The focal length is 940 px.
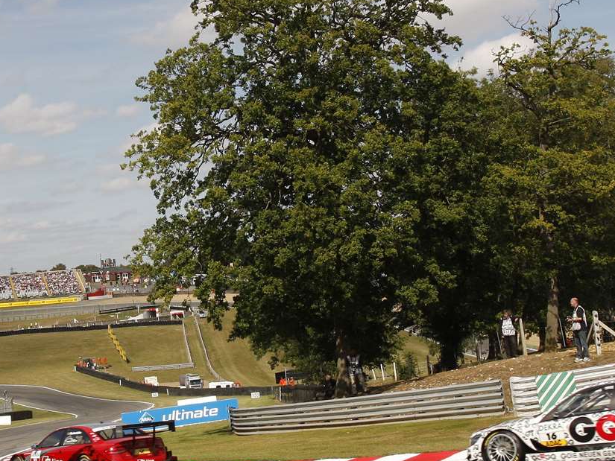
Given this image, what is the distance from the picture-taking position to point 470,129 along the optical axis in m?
35.4

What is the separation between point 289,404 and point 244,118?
10.1 metres

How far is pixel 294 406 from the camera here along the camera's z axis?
28.1 metres

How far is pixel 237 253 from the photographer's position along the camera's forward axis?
1317 inches

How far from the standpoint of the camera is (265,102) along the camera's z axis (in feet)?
108

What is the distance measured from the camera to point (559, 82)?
41.1 m

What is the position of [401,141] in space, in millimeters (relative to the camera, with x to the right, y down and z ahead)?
(3103, -2980, 32274)

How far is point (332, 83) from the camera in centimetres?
3327

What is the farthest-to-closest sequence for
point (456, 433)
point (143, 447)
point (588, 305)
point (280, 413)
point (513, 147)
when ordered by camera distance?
point (588, 305) → point (513, 147) → point (280, 413) → point (456, 433) → point (143, 447)

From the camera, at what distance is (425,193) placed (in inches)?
1317

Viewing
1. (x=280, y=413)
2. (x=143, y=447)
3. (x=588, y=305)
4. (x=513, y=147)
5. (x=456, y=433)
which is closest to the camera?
(x=143, y=447)

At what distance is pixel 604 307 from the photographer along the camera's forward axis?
48.3 metres

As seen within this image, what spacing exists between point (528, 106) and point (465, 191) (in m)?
9.81

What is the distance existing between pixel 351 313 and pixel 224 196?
6.60 meters

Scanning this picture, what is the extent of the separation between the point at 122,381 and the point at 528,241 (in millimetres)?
41939

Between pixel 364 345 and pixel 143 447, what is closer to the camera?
pixel 143 447

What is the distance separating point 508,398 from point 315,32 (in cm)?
1528

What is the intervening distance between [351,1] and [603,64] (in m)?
24.9

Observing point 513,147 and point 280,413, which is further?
point 513,147

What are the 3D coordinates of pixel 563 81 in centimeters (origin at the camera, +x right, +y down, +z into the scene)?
(1061, -625, 4116)

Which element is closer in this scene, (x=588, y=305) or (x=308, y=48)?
(x=308, y=48)

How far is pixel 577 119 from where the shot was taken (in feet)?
132

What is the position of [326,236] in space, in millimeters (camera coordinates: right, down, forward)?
(599, 195, 30958)
